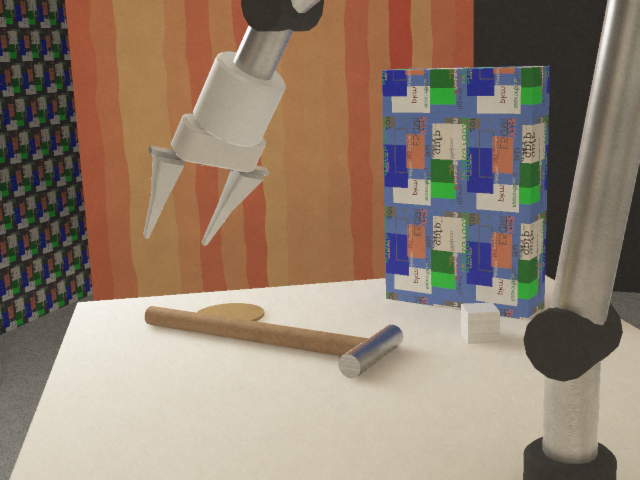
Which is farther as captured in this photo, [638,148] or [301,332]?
[301,332]

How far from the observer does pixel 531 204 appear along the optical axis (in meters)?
1.038

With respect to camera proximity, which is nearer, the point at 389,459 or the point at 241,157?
the point at 389,459

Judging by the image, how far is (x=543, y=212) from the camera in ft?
3.532

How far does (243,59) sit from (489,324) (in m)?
0.427

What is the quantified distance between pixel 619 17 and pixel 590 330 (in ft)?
0.696

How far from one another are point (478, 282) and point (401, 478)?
45.6cm

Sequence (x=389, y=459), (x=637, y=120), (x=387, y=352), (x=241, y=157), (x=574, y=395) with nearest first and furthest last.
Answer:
(x=637, y=120)
(x=574, y=395)
(x=389, y=459)
(x=241, y=157)
(x=387, y=352)

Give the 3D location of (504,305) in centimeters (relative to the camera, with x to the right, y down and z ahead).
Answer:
(23.6, 8.4, 108.1)

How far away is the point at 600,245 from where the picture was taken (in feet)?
1.909

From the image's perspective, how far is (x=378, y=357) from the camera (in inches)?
36.55

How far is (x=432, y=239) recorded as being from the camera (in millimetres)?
1121

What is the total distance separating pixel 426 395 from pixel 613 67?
409 millimetres

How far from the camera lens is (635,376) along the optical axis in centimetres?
87.7

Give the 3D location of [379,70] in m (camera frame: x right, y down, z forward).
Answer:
(0.107, -0.306, 1.525)

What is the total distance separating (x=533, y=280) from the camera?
3.509 feet

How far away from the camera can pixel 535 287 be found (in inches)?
42.44

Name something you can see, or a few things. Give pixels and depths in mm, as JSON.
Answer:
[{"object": "cube", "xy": [480, 323], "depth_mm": 986}]
